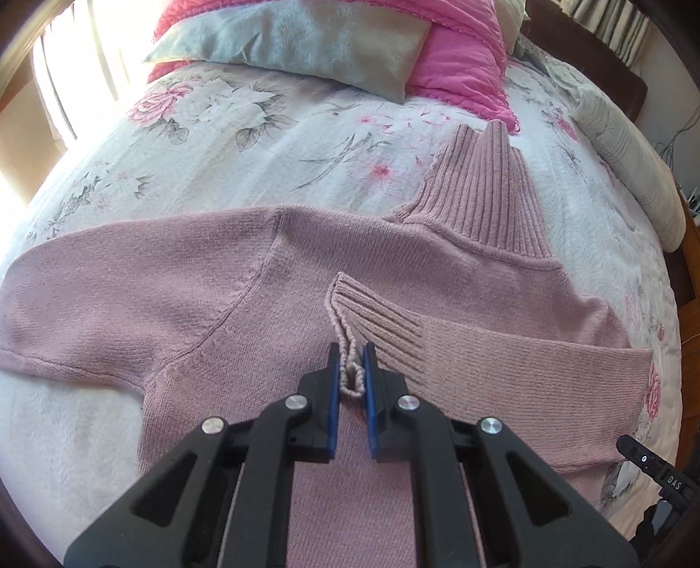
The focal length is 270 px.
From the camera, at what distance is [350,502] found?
0.131 meters

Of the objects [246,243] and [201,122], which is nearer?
[246,243]

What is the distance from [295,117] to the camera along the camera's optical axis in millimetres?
256

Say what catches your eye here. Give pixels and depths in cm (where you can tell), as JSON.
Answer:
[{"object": "dusty-pink knit sweater", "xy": [197, 297], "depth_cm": 17.1}, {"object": "rolled white blanket", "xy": [630, 161]}, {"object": "floral bedspread", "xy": [245, 144], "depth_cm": 23.2}, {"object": "pale blue pillow", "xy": [297, 44]}]

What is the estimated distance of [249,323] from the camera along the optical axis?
0.175 metres

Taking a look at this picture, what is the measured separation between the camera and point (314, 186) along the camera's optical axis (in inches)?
8.97

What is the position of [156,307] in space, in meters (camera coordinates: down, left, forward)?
(0.015, 0.143, 0.159)

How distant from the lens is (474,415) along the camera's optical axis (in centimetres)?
15.4

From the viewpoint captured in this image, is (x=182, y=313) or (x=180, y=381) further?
(x=182, y=313)

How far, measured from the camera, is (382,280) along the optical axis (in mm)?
199

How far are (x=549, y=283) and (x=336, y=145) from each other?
0.243 meters

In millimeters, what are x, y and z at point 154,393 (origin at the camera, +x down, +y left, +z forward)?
(69, 128, 128)

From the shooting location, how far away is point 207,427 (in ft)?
0.212

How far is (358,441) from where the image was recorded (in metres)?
0.151

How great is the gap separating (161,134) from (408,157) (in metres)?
0.274

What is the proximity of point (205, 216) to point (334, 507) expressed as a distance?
0.239m

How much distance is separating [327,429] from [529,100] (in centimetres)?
63.7

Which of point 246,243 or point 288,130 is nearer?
point 246,243
